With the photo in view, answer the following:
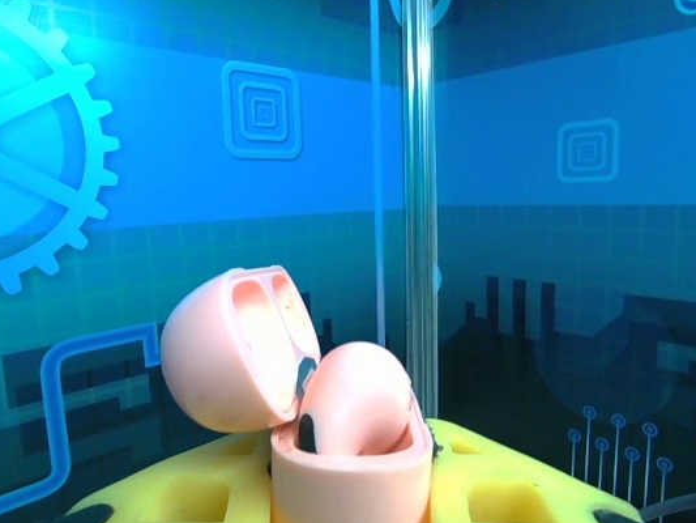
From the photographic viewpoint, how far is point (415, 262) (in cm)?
83.0

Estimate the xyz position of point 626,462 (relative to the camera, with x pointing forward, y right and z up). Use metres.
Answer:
(0.653, 0.360, -0.260)

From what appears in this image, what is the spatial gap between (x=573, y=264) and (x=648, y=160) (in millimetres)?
155

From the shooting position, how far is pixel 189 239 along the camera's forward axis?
1.923 ft

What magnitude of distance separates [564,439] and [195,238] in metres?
0.570

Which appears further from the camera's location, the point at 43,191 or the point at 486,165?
the point at 486,165

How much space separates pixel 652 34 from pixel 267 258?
1.715ft

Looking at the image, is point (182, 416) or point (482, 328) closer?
point (182, 416)

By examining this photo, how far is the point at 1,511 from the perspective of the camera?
18.58 inches

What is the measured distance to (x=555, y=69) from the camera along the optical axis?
65.9 cm

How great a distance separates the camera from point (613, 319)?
64.4 centimetres

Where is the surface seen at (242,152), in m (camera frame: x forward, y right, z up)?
(0.624, -0.130, 0.134)

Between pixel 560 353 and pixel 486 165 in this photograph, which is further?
pixel 486 165

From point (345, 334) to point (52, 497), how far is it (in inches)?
16.24

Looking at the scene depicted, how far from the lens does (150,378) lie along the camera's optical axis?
56.4 cm

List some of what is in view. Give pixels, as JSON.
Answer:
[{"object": "charging case", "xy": [350, 496]}]

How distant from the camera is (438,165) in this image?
0.811 metres

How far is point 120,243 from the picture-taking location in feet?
1.749
